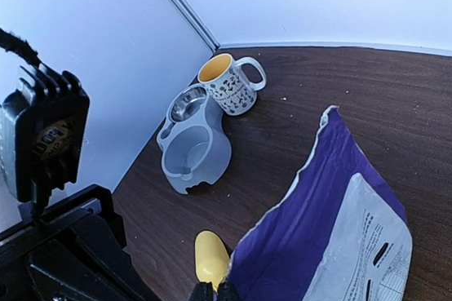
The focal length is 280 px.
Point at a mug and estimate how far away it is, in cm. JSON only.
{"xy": [223, 77], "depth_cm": 54.6}
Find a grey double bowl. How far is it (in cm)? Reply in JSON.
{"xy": [194, 144], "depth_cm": 63.2}
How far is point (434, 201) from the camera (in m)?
0.29
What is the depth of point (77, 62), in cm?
65.8
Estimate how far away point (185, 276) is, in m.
0.46
